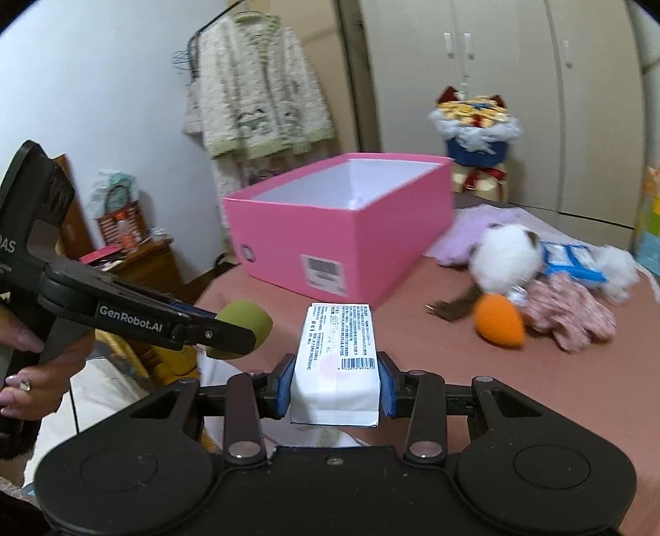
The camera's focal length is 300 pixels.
Prompt: Does the camera see the white tissue pack seen at (336, 354) at a greater distance than pixel (300, 218)? True or false?
Response: False.

Prompt: Distance between the blue packet seen at (571, 259) and pixel (193, 143) please
Roughly is fine.
Response: Straight-line distance, the blue packet seen at (571, 259) to pixel (193, 143): 176 centimetres.

Prompt: So how far away from us is the blue packet seen at (571, 259) in this picture? Roughly is fine.
Response: From the lens, the blue packet seen at (571, 259) is about 30 centimetres away.

Prompt: Camera-to-pixel (460, 281) range? Roughly is fine.
Response: Measured from the camera, pixel (460, 281) is 34 centimetres away.

Prompt: Let me know the depth of pixel (578, 226). Roughly is fine.
Response: The estimated depth of pixel (578, 226) from the camera is 86 centimetres.

Prompt: How far into the scene is pixel (239, 74), counting from the camera? Roughly is fine.
Response: Looking through the camera, pixel (239, 74) is about 91 centimetres away.

Prompt: quick check: pixel (420, 75) or pixel (193, 143) closer to cam?
Response: Of pixel (193, 143) and pixel (420, 75), the one nearer the lens is pixel (420, 75).

